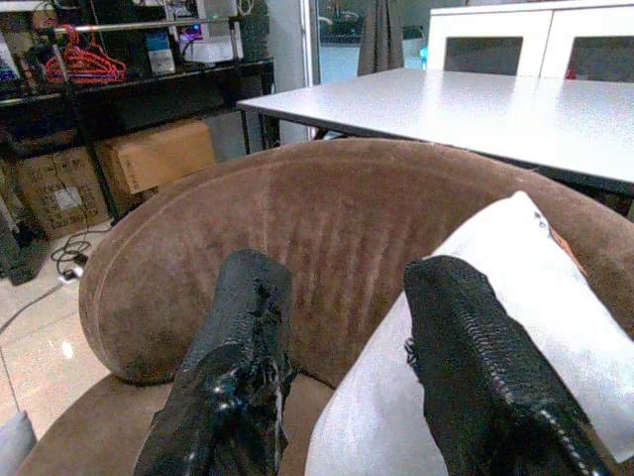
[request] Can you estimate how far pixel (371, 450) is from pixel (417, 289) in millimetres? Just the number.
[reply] 306
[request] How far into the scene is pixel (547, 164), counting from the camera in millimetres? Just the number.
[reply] 537
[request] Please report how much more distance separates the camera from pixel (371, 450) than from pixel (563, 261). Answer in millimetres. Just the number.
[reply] 55
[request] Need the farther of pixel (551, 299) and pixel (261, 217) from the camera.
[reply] pixel (261, 217)
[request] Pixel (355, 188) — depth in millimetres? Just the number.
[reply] 589
